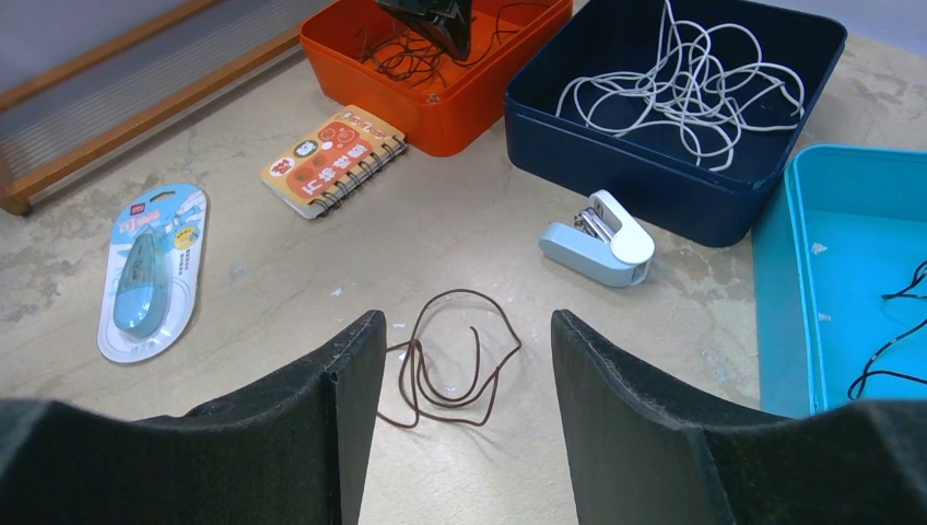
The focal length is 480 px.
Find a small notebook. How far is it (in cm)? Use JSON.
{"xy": [345, 152], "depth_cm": 39.0}
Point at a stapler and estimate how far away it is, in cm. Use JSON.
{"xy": [607, 248], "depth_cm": 29.1}
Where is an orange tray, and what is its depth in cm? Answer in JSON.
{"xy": [442, 112], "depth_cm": 35.3}
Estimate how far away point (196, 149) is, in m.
0.437
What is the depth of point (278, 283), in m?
0.340
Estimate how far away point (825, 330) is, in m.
0.269
